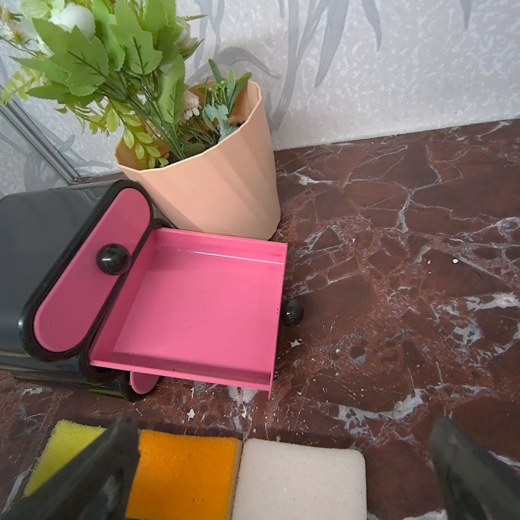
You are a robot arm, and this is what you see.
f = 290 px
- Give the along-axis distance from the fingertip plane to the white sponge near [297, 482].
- 84 millimetres.
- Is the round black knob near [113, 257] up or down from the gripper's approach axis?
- Down.
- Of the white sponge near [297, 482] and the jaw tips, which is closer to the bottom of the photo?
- The white sponge near [297, 482].
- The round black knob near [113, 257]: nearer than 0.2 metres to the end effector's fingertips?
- No.
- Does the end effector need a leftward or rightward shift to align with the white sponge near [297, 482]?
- Right.
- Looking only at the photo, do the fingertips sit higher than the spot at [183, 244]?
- No.
